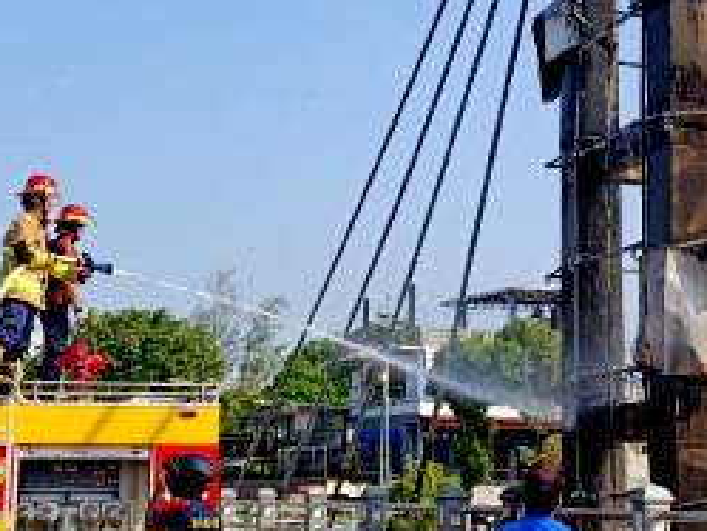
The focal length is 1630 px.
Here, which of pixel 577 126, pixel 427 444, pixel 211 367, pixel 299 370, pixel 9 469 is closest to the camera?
pixel 9 469

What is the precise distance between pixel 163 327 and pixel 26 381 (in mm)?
45993

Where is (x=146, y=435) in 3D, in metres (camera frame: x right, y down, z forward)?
(-1.37, 1.14, 11.39)

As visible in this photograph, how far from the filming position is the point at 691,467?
13230mm

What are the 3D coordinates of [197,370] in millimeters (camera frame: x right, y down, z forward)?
(-5206, 3526, 56951)

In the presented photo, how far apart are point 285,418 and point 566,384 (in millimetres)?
46757

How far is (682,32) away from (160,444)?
539cm

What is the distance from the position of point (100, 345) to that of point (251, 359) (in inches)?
489

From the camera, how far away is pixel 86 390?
11479mm

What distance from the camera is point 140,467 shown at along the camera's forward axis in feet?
38.2

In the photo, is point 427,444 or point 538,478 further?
point 427,444

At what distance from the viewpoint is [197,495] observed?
9376mm

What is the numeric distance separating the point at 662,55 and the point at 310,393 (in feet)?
204

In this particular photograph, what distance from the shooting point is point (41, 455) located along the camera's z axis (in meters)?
11.3

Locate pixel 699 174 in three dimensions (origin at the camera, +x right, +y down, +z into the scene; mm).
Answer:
(2859, -745, 13249)

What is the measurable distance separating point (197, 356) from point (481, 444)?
1713 cm

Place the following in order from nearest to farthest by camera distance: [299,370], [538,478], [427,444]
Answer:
1. [538,478]
2. [427,444]
3. [299,370]

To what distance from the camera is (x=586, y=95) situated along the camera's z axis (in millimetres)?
15563

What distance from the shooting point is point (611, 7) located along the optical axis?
15.5 metres

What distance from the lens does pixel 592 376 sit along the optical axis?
48.9 ft

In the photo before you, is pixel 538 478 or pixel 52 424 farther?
pixel 52 424

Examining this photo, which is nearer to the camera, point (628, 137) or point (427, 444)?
point (628, 137)

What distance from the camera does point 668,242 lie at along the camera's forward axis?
1316cm
